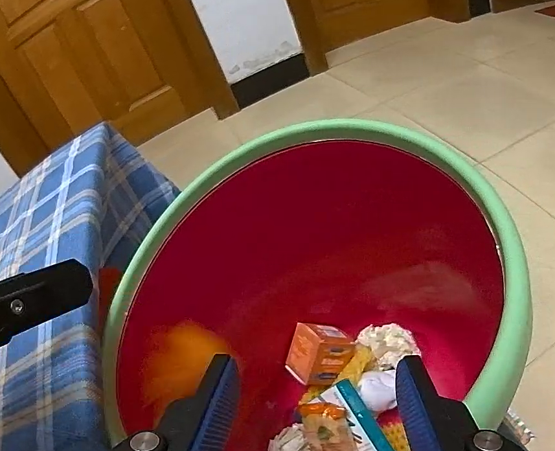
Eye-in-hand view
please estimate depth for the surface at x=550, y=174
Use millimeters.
Roughly 851 millimeters.
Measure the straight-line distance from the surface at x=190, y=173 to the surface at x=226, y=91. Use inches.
About 16.3 inches, straight-line.
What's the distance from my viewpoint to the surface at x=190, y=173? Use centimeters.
Roughly 144.0 centimeters.
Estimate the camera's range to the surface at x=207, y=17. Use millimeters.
Maybe 1403 millimeters.
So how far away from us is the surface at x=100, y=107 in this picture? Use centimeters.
Its depth is about 165.5 centimeters.
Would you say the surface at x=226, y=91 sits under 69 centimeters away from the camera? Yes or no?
No
